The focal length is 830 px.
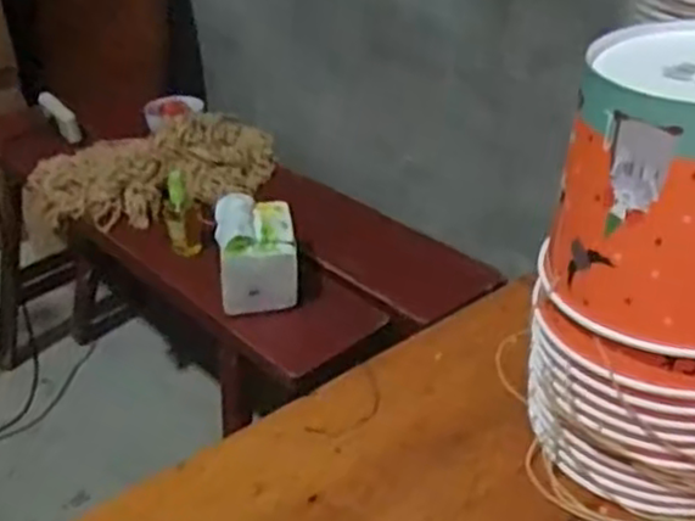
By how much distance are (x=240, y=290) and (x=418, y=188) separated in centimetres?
50.9

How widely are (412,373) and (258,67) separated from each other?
3.770 ft

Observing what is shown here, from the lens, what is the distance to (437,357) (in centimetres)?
62.9

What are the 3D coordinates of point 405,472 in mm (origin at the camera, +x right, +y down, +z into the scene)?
(38, 137, 534)

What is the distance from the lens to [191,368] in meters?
1.68

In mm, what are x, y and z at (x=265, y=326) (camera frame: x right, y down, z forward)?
(-101, 82, 1022)

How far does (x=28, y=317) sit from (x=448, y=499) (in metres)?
1.31

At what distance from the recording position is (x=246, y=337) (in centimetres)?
101.5

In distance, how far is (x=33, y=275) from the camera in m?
1.60

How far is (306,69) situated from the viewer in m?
1.54

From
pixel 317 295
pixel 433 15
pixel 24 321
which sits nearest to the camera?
pixel 317 295

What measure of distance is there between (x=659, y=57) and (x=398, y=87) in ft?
3.08

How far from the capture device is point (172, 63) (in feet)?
5.51

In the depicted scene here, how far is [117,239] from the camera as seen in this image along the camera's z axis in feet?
3.87

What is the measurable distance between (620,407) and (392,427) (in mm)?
163

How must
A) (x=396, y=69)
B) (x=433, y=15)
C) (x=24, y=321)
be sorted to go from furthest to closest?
(x=24, y=321) → (x=396, y=69) → (x=433, y=15)

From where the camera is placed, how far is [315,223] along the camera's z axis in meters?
1.19

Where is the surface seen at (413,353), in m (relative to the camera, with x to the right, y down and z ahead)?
(0.050, 0.071, 0.632)

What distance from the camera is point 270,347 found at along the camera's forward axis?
3.271 feet

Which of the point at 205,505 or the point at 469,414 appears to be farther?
the point at 469,414

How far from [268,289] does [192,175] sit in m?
0.31

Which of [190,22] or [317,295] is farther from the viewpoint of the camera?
[190,22]

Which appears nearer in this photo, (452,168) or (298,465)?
(298,465)
